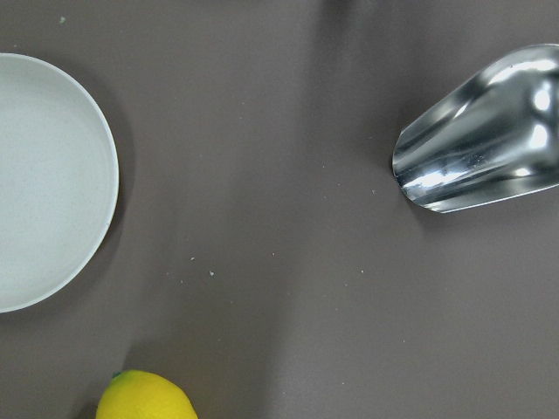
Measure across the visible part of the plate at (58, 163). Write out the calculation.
True span ~ 16.9 cm
Opposite edges: (59, 69), (59, 289)
Apparent span = 289 - 69 = 220 px
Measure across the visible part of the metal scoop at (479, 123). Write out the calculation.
True span ~ 9.1 cm
Opposite edges: (469, 80), (498, 200)
Apparent span = sqrt((498 - 469)**2 + (200 - 80)**2) = 123 px
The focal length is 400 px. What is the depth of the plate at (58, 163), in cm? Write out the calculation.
Depth = focal length * true span / apparent span = 400 * 16.9 / 220 = 30.7 cm
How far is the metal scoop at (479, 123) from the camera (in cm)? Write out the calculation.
Depth = focal length * true span / apparent span = 400 * 9.1 / 123 = 29.6 cm
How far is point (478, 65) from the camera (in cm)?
32.2
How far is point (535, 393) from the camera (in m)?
0.31
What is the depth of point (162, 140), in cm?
33.1
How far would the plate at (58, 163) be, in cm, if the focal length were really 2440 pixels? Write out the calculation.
Depth = focal length * true span / apparent span = 2440 * 16.9 / 220 = 187.4 cm
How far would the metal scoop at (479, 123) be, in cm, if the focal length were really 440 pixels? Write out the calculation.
Depth = focal length * true span / apparent span = 440 * 9.1 / 123 = 32.6 cm
